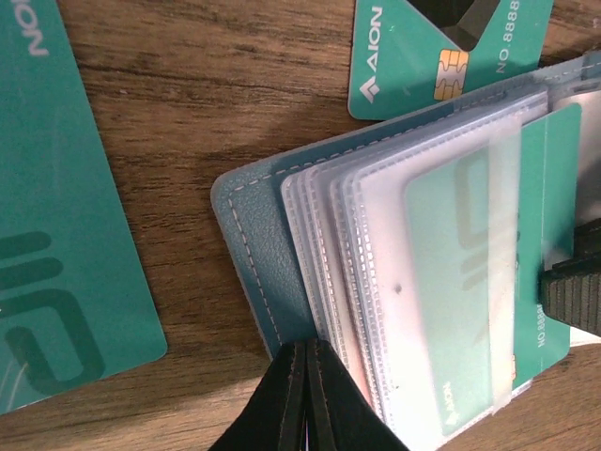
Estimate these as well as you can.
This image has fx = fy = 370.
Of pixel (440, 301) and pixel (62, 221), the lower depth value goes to pixel (62, 221).
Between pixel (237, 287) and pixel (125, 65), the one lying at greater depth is pixel (237, 287).
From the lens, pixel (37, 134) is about 61 millimetres away.
